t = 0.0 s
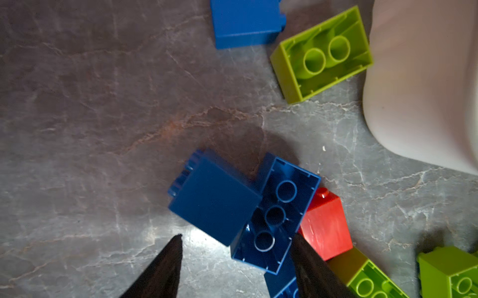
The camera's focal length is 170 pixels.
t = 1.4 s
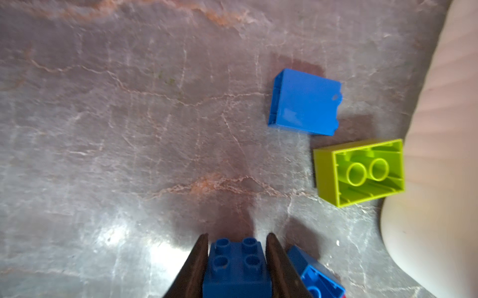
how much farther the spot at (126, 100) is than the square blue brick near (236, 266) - 21 mm
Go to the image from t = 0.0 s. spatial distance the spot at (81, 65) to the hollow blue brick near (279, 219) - 149 mm
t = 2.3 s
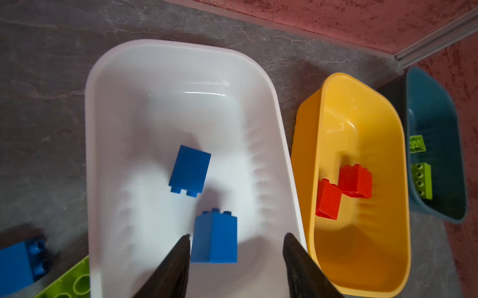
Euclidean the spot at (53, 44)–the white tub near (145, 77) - 103 mm
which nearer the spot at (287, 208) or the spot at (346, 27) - The spot at (287, 208)
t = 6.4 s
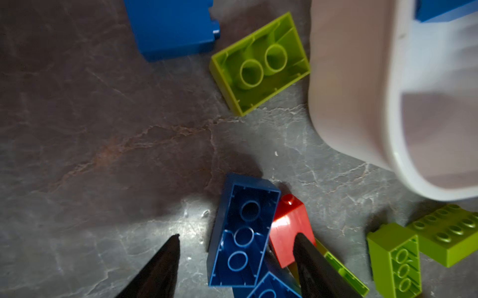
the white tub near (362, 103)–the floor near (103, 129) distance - 132 mm
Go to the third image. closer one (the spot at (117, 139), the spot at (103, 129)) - The spot at (103, 129)
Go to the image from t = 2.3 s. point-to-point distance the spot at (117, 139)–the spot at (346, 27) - 454 mm
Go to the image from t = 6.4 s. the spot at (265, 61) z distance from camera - 90 mm
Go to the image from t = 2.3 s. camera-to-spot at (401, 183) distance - 237 mm
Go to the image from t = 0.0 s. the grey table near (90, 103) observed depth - 104 mm
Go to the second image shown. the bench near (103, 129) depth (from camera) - 98 mm
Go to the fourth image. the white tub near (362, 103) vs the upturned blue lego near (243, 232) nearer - The white tub
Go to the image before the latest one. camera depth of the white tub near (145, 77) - 168 mm
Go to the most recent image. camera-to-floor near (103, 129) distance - 97 mm
